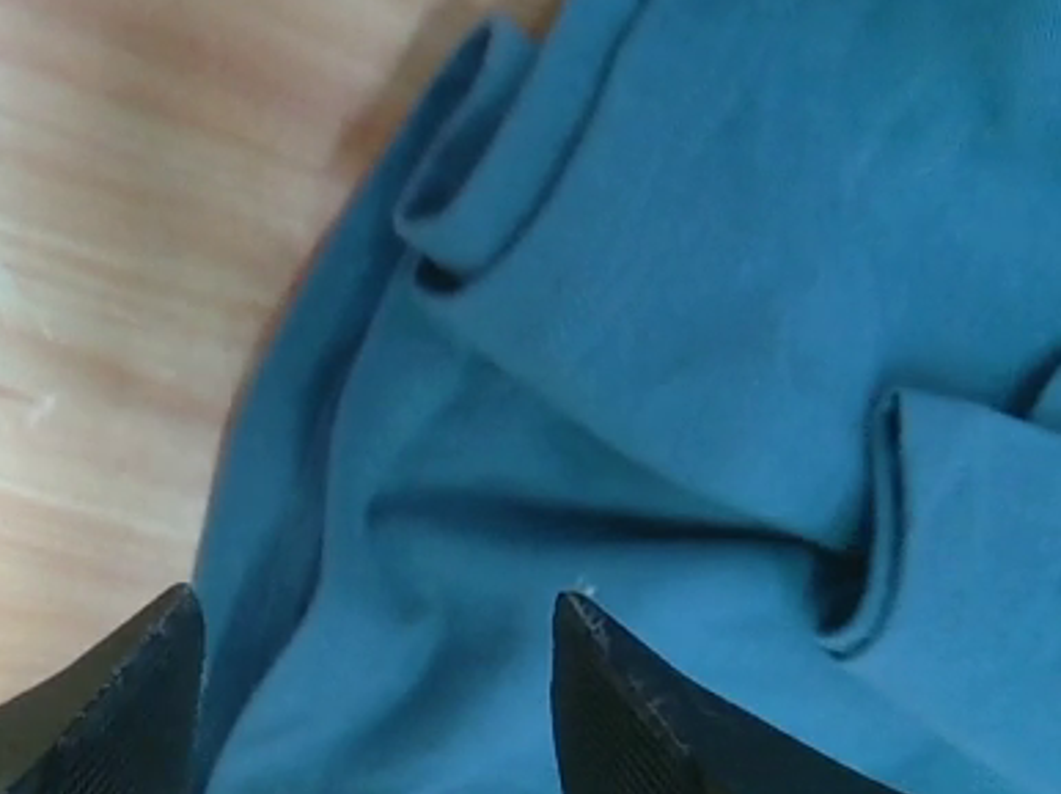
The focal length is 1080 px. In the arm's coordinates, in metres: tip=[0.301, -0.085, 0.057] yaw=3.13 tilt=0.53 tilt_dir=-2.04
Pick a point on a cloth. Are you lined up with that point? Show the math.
Cloth: pixel (787, 309)
Going straight down, the gripper lands at: (319, 519)
Offset right in the image ~ 0.082 m
Offset up in the image ~ 0.033 m
Image right, in the arm's axes = (cos(yaw), sin(yaw)) = (cos(3.13), sin(3.13)) = (-1.000, 0.012)
Image up, in the arm's axes = (-sin(yaw), cos(yaw)) = (-0.012, -1.000)
Move = offset right * image right + offset up * image up = 0.082 * (-1.000, 0.012) + 0.033 * (-0.012, -1.000) = (-0.082, -0.032) m
New position = tip + move = (0.301, -0.085) + (-0.082, -0.032) = (0.219, -0.117) m
Distance to move = sqrt((-0.082)**2 + (-0.032)**2) = 0.088 m
Lined up (within 0.02 m)? 0.088 >= 0.02, so no
